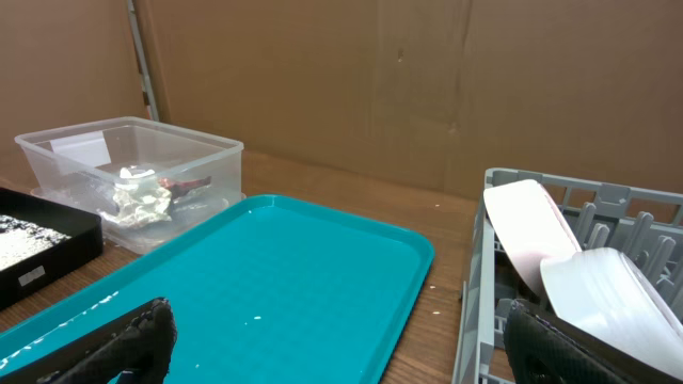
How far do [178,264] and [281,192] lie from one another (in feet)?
0.764

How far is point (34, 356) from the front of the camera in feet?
0.965

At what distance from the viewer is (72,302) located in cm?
33.8

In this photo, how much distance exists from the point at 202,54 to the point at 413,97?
527 mm

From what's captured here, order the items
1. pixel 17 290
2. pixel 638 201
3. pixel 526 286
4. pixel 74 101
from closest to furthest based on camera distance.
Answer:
pixel 526 286
pixel 17 290
pixel 638 201
pixel 74 101

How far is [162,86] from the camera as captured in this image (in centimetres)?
93.4

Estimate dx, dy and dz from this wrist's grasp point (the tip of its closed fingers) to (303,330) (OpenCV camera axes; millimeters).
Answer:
(-33, 97, 230)

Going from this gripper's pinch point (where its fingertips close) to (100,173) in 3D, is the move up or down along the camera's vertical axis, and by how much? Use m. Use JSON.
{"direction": "up", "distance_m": 0.055}

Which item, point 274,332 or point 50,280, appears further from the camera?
point 50,280

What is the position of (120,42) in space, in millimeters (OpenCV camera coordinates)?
(-591, -402, 928)

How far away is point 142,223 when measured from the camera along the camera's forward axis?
1.341ft

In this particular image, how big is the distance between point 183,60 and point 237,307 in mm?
730

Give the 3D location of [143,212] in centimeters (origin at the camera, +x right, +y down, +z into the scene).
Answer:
(-22.9, 2.6, 40.5)

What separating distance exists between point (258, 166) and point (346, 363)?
0.501 m

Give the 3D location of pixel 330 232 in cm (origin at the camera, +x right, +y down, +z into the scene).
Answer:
(-1.1, 5.8, 48.7)

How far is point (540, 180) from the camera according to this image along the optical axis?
443 mm

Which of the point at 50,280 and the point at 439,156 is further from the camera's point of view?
the point at 439,156

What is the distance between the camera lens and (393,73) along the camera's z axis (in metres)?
0.592

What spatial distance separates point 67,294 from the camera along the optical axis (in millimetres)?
363

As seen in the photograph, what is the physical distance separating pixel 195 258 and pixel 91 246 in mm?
124

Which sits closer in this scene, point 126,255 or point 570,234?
point 570,234

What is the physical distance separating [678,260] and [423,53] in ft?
1.376

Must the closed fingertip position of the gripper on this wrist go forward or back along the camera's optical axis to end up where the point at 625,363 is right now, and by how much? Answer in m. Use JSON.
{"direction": "back", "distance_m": 0.034}

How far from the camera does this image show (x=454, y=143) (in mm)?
582

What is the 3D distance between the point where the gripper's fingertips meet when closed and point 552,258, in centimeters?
24.1

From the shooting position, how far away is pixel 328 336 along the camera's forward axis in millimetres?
319

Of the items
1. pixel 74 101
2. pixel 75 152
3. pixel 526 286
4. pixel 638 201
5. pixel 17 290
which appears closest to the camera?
pixel 526 286
